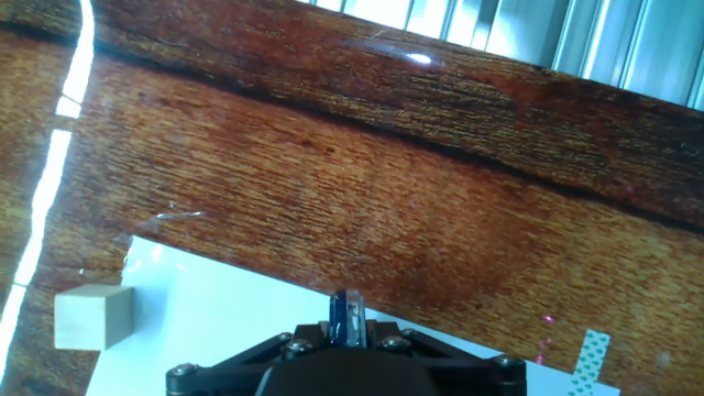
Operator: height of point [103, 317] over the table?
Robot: roughly 3.0 centimeters
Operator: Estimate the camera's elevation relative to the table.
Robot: roughly 29.0 centimeters
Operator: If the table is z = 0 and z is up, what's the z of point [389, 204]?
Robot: roughly 0.0 centimeters
